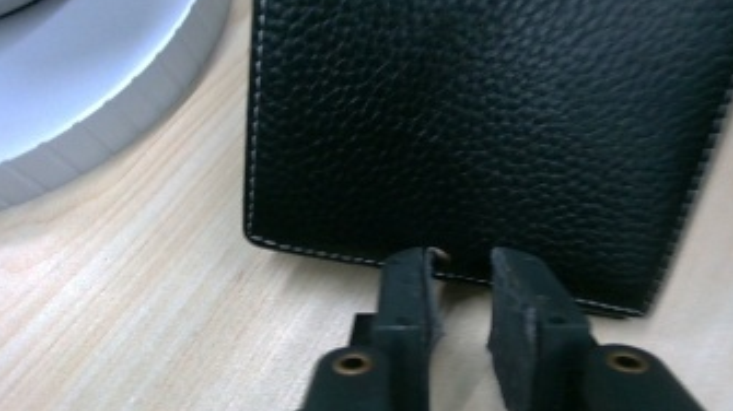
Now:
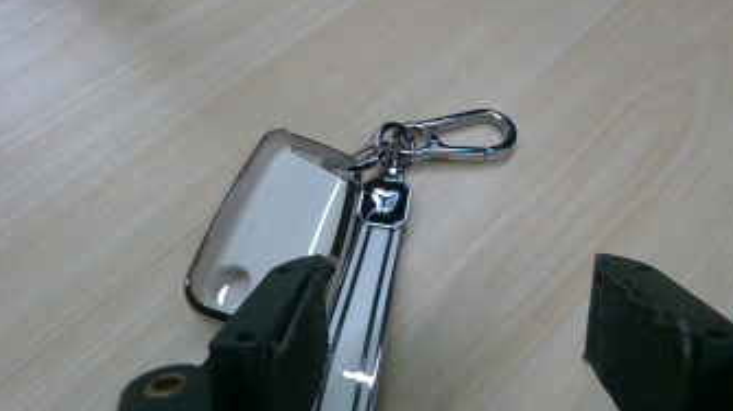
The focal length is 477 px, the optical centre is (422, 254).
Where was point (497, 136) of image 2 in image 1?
out of view
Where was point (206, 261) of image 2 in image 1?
out of view
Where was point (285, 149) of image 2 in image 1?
out of view
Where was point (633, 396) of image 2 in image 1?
on the gripper
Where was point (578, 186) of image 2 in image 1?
out of view
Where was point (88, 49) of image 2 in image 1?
out of view
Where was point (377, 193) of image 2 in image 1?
out of view
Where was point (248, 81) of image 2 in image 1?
out of view
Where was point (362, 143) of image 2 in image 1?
out of view
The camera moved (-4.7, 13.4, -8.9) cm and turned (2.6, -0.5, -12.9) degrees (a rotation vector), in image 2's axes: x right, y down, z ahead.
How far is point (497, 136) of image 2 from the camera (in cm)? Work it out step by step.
In image 1: out of view, so can't triangulate
Depth by eye ≈ 17.7 cm
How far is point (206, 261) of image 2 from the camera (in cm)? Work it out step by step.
In image 1: out of view, so can't triangulate
Depth by eye ≈ 13.7 cm
